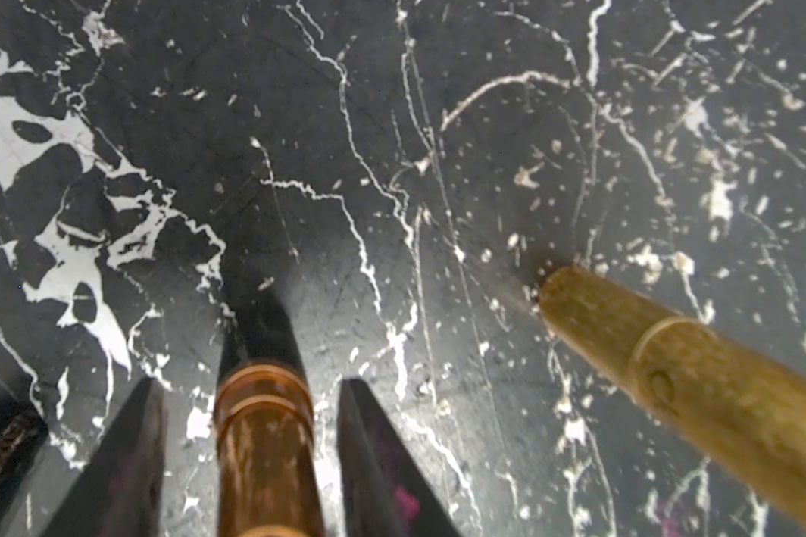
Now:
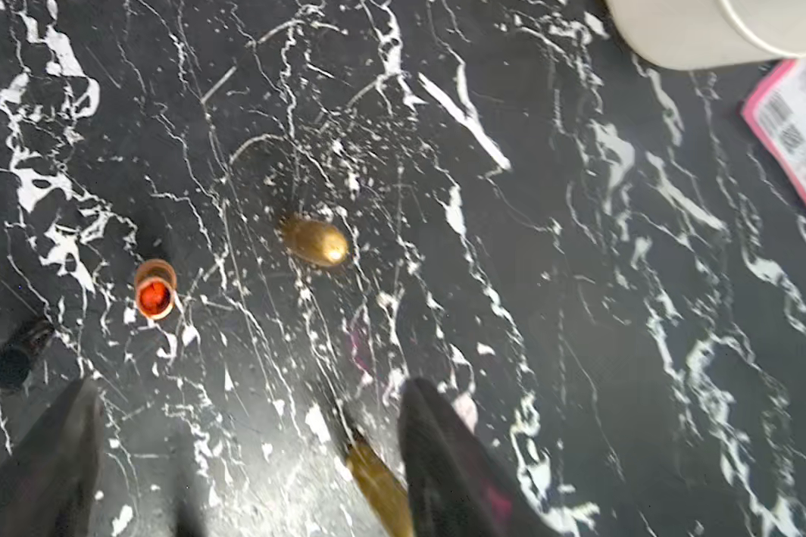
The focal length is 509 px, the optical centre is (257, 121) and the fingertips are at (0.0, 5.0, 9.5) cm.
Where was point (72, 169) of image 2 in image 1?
[96, 107]
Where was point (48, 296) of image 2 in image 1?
[39, 364]
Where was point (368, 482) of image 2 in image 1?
out of view
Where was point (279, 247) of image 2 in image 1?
[531, 325]
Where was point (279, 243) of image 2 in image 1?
[532, 317]
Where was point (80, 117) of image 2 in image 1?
out of view
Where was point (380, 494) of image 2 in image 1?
out of view
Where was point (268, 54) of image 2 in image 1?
out of view
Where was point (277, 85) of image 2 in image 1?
out of view
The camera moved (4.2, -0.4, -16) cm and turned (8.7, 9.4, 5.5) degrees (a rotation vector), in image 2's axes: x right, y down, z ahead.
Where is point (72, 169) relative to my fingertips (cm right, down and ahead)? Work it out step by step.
Same point in image 1: (96, 107)
Lens distortion: small
Without the rotation = (96, 107) rotated by (-8.7, -9.4, -5.5) degrees = (-1, 208)
Shift in x = -1 - 72 = -73 px
Pixels from centre = -1 - 257 = -258 px
Depth = (focal length * move right - pixels from centre * move ahead) / shift = (509 * 4.2 - (-258) * (-16)) / (-73) = (2137.8 - 4128) / (-73) = -1990.2 / (-73) = 27.3 cm
Right of the camera ~ -9.9 cm
Down from the camera ~ 2.4 cm
Offset = (right, down, depth) - fingertips = (-9.9, 2.4, 27.3) - (0.0, 5.0, 9.5) = (-9.9, -2.6, 17.8) cm
Would closing now pinch that exact spot? no
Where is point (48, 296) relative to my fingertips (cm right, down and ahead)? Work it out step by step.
Same point in image 1: (39, 364)
Lens distortion: small
Without the rotation = (39, 364) rotated by (-8.7, -9.4, -5.5) degrees = (-63, 526)
Shift in y = 526 - 296 = 230 px
Pixels from centre = 526 - 121 = 405 px
Depth = (focal length * move down - pixels from centre * move ahead) / shift = (509 * (-0.4) - 405 * (-16)) / 230 = (-203.6 - (-6480)) / 230 = 6276.4 / 230 = 27.3 cm
Right of the camera ~ -11.2 cm
Down from the camera ~ 8.8 cm
Offset = (right, down, depth) - fingertips = (-11.2, 8.8, 27.3) - (0.0, 5.0, 9.5) = (-11.2, 3.8, 17.8) cm
Would closing now pinch that exact spot? no
